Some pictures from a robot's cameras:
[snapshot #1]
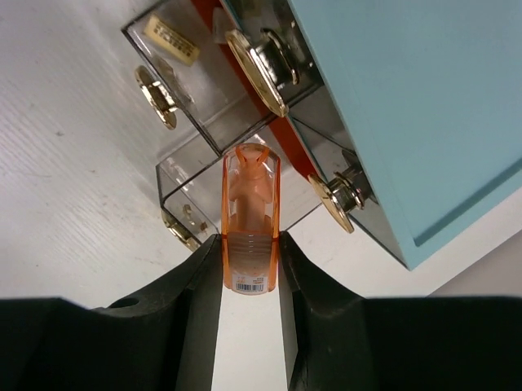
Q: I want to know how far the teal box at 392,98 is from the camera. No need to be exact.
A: Depth: 5 in.
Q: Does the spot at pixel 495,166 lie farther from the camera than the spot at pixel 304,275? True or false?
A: true
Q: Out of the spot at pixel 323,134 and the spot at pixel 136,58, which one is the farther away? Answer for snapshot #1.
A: The more distant is the spot at pixel 136,58.
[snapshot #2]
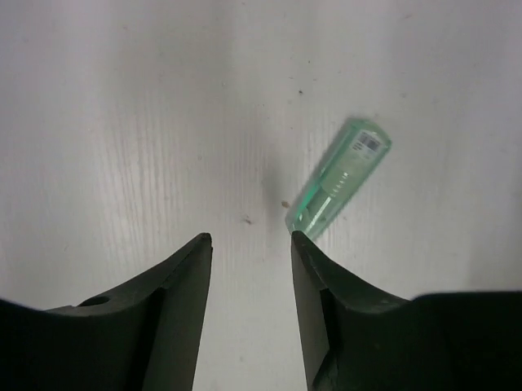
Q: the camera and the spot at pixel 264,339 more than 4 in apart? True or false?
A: true
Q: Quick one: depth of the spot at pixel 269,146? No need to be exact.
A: Close to 8 in.
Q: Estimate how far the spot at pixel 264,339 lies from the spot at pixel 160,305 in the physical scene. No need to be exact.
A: The distance is about 7 in.
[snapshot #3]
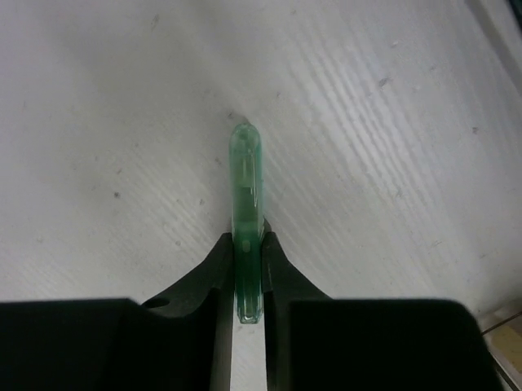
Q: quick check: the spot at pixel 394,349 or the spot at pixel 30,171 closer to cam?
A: Closer: the spot at pixel 394,349
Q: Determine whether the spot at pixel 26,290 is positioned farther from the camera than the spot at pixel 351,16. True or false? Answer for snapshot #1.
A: true
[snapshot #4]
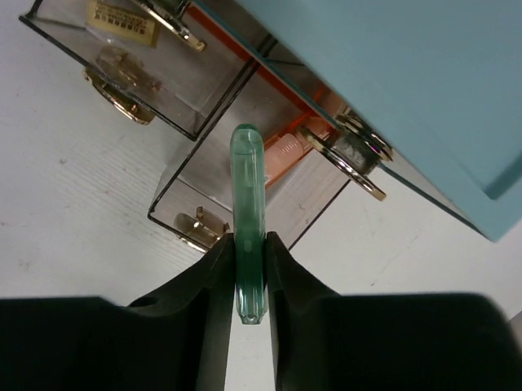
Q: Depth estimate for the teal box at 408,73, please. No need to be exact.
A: I'd say 3 in.
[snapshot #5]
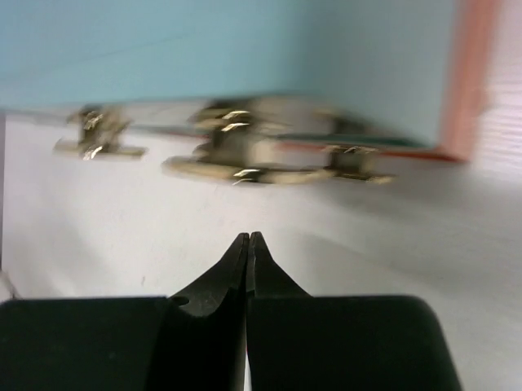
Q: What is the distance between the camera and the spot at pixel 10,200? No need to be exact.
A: 25 in, roughly.
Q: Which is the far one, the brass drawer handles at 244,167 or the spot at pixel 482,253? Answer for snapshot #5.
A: Farther: the spot at pixel 482,253
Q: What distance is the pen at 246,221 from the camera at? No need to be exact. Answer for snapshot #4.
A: Somewhere near 5 in.
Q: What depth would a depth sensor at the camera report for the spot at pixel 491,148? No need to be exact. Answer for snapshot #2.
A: Its depth is about 8 in.
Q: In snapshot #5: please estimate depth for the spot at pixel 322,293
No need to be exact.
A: It's 8 in away.
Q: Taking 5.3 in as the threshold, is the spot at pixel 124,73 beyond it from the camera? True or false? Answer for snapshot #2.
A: true
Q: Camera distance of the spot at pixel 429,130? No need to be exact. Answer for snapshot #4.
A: Approximately 3 in.
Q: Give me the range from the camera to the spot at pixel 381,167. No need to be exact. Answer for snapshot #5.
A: Close to 7 in.
